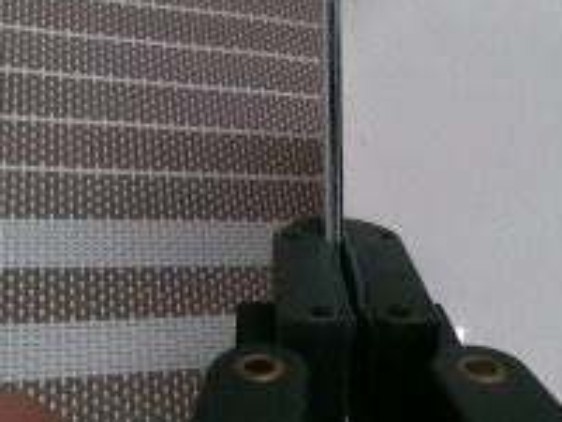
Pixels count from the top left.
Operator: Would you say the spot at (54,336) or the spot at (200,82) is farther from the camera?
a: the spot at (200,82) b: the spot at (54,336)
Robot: a: the spot at (200,82)
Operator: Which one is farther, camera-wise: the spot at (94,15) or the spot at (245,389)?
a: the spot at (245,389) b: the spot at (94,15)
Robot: b: the spot at (94,15)
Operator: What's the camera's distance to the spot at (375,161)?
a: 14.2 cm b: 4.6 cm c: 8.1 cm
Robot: a: 14.2 cm
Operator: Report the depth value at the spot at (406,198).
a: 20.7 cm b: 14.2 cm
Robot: b: 14.2 cm
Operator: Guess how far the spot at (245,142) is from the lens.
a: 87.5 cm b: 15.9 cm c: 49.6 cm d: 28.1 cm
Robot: b: 15.9 cm
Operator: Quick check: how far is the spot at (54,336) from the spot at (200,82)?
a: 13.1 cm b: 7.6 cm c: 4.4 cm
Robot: b: 7.6 cm
